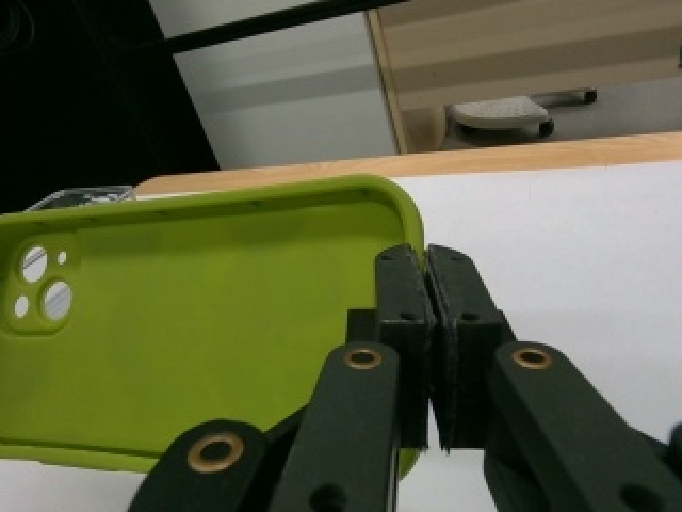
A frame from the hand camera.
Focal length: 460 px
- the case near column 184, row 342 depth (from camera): 12.2cm
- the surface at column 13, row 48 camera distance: 133.5cm
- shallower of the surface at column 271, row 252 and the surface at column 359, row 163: the surface at column 271, row 252
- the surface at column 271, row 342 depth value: 10.9cm
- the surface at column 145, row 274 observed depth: 13.5cm
